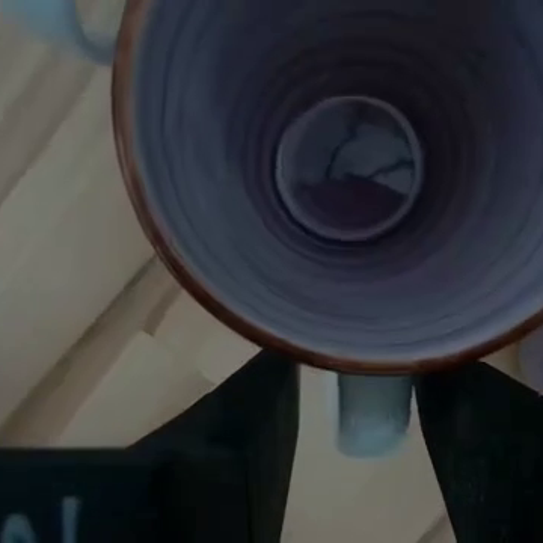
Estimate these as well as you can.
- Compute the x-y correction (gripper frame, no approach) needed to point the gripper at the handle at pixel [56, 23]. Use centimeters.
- 10.2 cm left; 8.1 cm up
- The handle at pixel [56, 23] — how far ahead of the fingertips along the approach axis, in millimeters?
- approximately 91 mm
